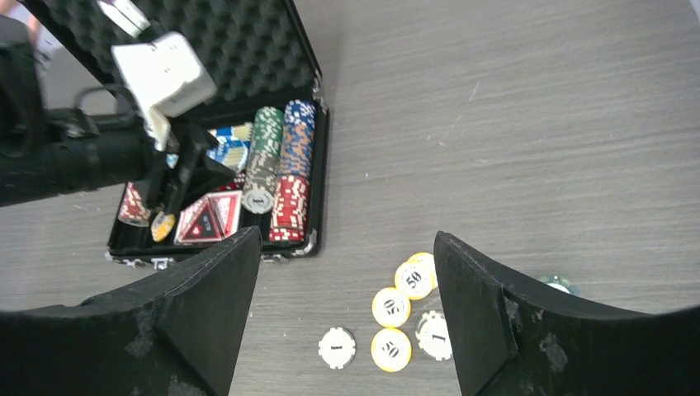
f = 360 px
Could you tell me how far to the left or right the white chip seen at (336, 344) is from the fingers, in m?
0.013 m to the left
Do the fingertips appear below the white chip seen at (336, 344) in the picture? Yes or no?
no
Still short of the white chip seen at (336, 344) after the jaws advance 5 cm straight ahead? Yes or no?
no
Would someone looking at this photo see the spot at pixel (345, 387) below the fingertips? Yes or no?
yes
